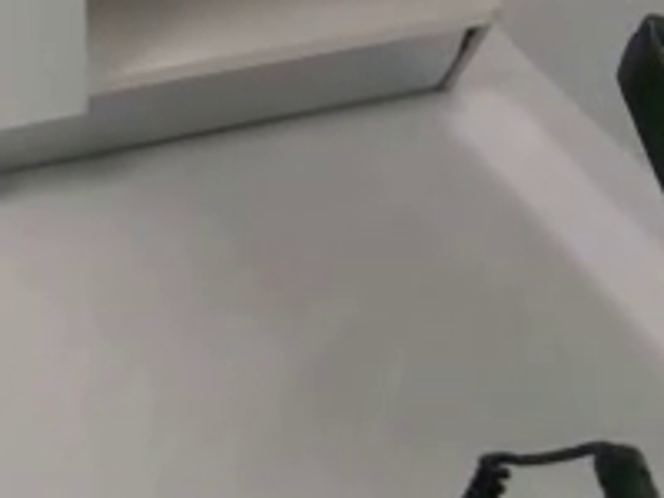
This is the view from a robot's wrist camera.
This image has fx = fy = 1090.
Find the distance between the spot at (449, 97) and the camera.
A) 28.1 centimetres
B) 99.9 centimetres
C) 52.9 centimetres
B)
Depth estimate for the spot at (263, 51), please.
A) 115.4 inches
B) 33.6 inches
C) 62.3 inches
B)
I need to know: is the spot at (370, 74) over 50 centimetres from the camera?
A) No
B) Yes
B)
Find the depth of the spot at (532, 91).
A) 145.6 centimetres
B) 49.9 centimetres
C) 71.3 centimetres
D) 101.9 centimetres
D)
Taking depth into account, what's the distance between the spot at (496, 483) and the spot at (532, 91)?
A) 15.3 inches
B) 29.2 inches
A)
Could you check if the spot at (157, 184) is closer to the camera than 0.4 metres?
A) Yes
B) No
B)
